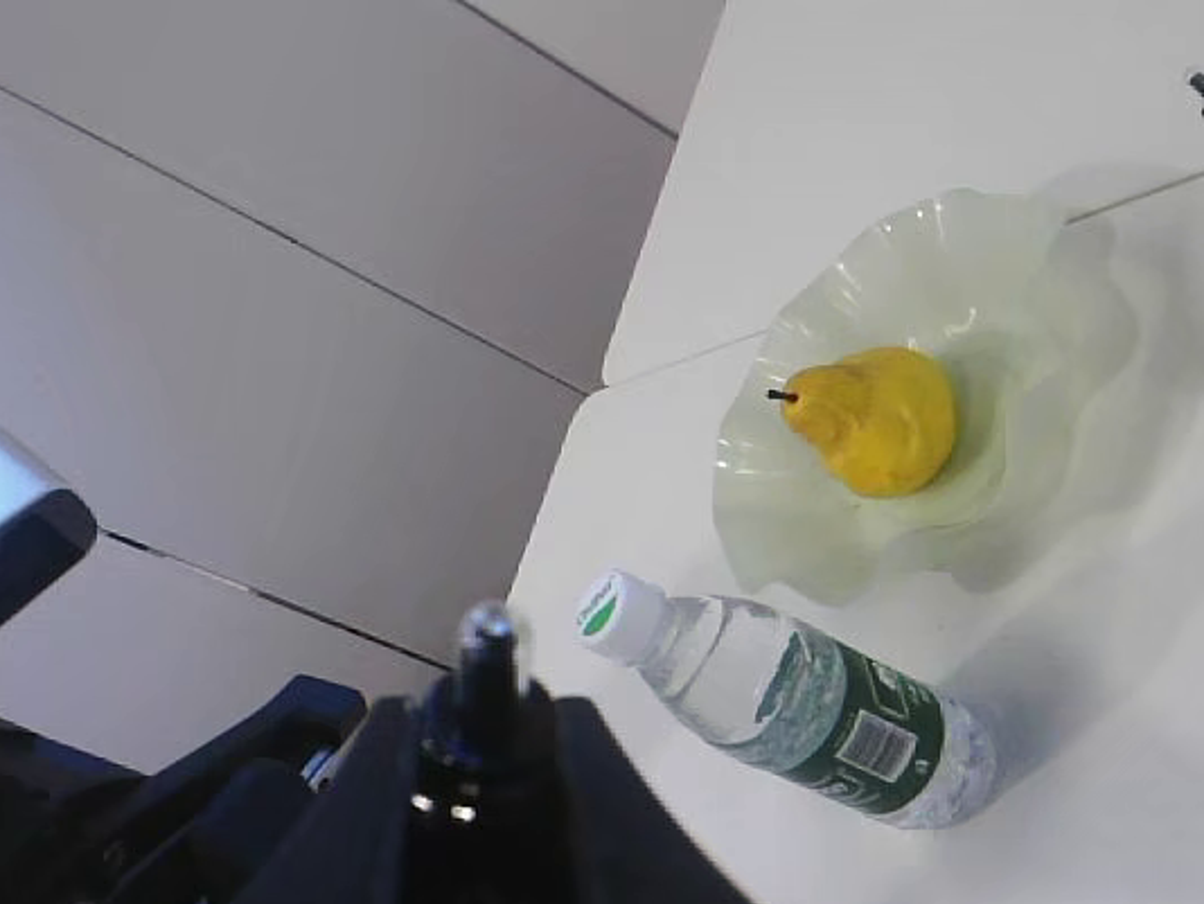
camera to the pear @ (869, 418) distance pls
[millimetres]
I'd estimate 519 mm.
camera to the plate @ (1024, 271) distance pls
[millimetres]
I'd estimate 515 mm.
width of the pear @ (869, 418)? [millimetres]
Approximately 70 mm.
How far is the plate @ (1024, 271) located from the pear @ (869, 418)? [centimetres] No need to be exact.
10 cm or so.
